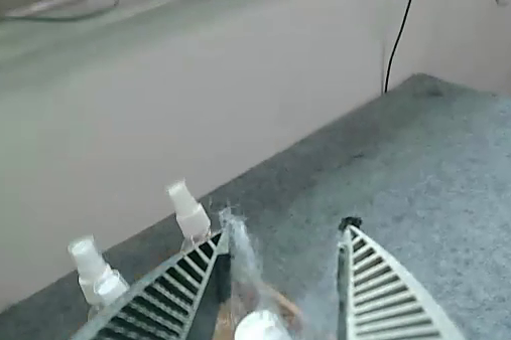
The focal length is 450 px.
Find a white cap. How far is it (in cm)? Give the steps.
Pixel: (194, 221)
Edge pixels: (177, 215), (201, 205)
Size in pixels = √((201 - 177)² + (215 - 205)²) = 26 px
Actual size ≈ 2.0 cm
Depth = focal length · actual size / size in pixels = 450 · 2.0 / 26 = 34.6 cm
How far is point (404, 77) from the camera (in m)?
0.763
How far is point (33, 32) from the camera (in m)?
0.387
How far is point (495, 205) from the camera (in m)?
0.473
